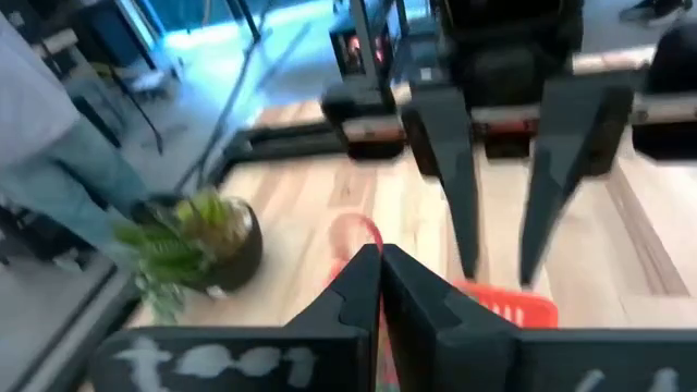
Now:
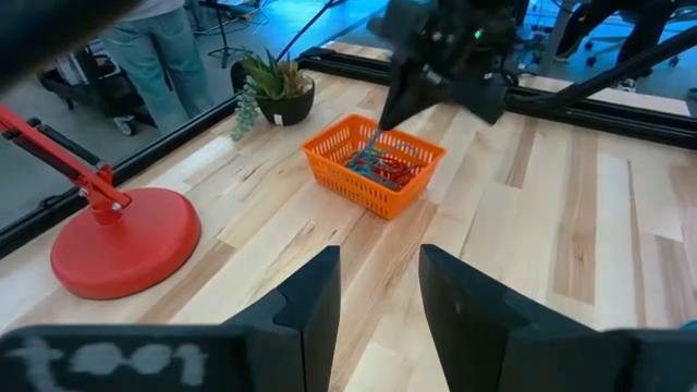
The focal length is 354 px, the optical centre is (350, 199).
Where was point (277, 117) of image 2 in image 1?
[212, 289]
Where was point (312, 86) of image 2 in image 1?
[250, 218]
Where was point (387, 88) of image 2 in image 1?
[358, 159]
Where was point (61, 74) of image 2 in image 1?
out of view
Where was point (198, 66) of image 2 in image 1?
[129, 171]
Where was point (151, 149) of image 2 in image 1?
out of view
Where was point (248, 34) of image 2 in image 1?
[175, 109]
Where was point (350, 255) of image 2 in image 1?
out of view
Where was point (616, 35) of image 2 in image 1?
out of view
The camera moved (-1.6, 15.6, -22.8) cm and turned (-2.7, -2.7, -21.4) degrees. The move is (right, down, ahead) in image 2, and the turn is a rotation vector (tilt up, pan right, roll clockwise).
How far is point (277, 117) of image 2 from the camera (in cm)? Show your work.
Match in image 1: (212, 289)
Lens distortion: small
With the camera's turn undone = (212, 289) rotated by (2.7, 2.7, 21.4) degrees = (212, 219)
Disparity in y = 219 - 117 = 102 px
Pixels from centre = 219 - 199 = 20 px
Depth = (focal length * move down - pixels from centre * move ahead) / disparity = (354 * 15.6 - 20 * (-22.8)) / 102 = (5522.4 - (-456)) / 102 = 5978.4 / 102 = 58.6 cm
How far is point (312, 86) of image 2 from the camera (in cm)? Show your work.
Match in image 1: (250, 218)
Lens distortion: small
With the camera's turn undone = (250, 218) rotated by (2.7, 2.7, 21.4) degrees = (270, 167)
Disparity in y = 167 - 86 = 81 px
Pixels from centre = 167 - 199 = -32 px
Depth = (focal length * move down - pixels from centre * move ahead) / disparity = (354 * 15.6 - (-32) * (-22.8)) / 81 = (5522.4 - 729.6) / 81 = 4792.8 / 81 = 59.2 cm
